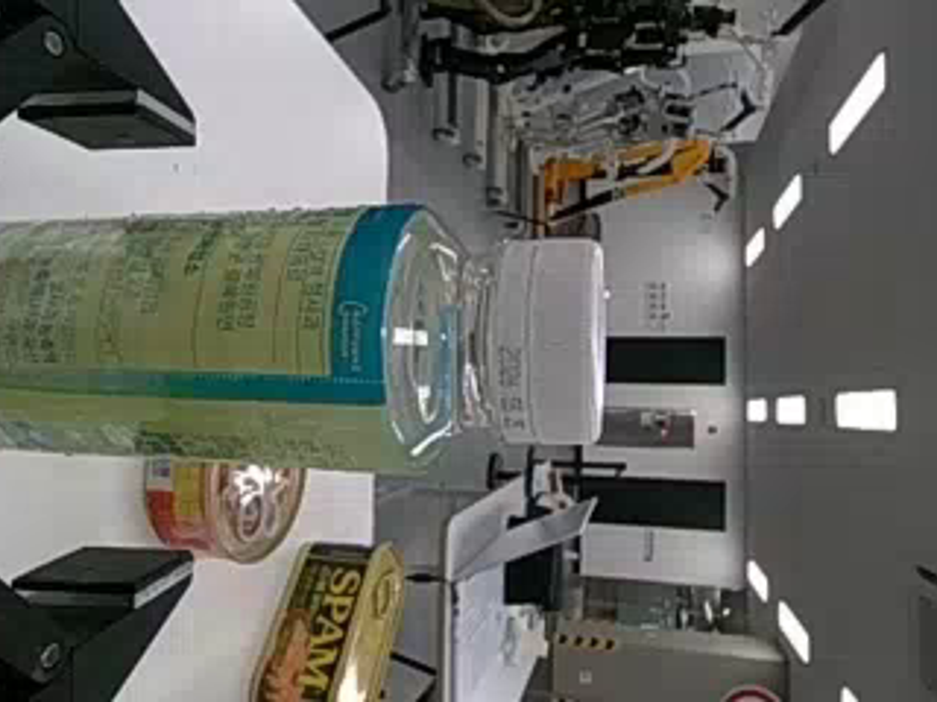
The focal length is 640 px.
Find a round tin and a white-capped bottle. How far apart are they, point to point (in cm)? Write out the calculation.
Round tin: pixel (224, 513), depth ≈ 24.7 cm
White-capped bottle: pixel (203, 340), depth ≈ 11.3 cm
Offset across the image ≈ 8.4 cm
Depth offset = 24.7 - 11.3 = 13.4 cm
Straight-line distance = √(offset across the image² + depth offset²) = √(8.4² + 13.4²) = 15.8 cm
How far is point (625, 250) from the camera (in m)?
9.17
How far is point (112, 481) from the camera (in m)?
0.23
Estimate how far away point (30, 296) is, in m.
0.12
